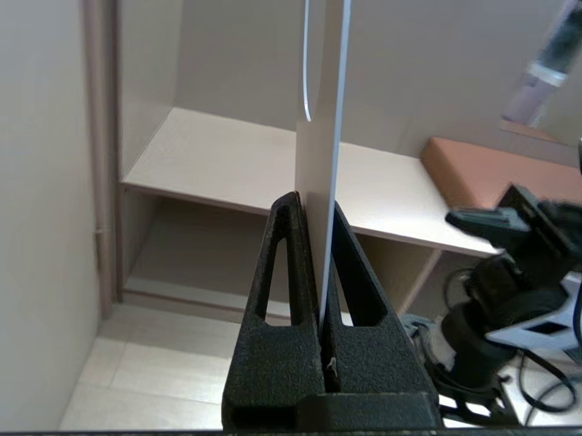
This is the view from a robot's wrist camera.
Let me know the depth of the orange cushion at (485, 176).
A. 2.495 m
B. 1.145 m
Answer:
B. 1.145 m
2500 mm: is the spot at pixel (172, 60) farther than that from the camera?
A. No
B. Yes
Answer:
A. No
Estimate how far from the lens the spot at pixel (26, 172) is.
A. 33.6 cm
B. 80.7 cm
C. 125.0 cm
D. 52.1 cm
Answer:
D. 52.1 cm
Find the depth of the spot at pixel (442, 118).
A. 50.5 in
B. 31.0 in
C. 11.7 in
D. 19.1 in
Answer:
A. 50.5 in
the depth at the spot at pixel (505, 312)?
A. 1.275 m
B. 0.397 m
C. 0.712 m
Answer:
B. 0.397 m
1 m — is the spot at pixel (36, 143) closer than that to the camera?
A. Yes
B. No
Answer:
A. Yes
